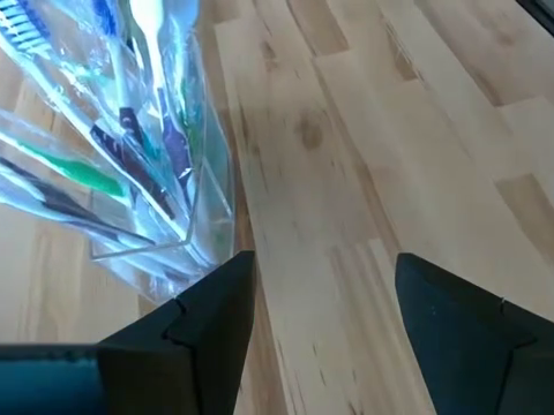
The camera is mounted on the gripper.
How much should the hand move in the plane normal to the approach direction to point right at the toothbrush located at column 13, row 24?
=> 10.9 centimeters left, then 7.2 centimeters up
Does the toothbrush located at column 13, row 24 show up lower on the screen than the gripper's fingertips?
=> no
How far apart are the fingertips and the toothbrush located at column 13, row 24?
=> 13.9 centimeters
